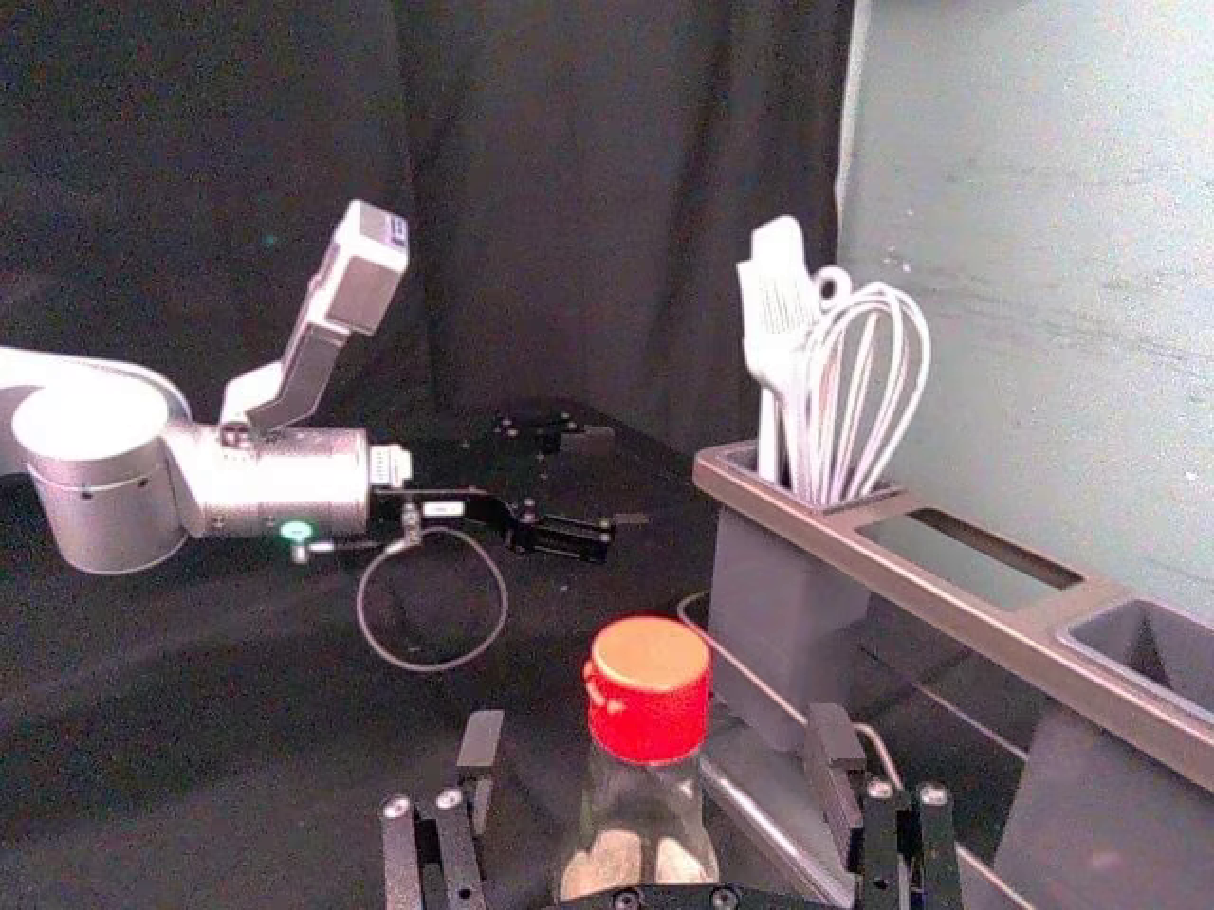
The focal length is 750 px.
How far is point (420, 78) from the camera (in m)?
0.71
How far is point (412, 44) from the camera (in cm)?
70.0
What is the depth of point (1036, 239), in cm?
73.2
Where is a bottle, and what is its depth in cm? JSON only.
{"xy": [642, 835], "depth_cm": 17.8}
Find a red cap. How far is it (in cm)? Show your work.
Position in the image: (647, 672)
Edges: (647, 617), (647, 763)
Size in pixels = 763 - 617 = 146 px
Actual size ~ 3.5 cm
Depth = focal length * actual size / size in pixels = 750 * 3.5 / 146 = 18.0 cm
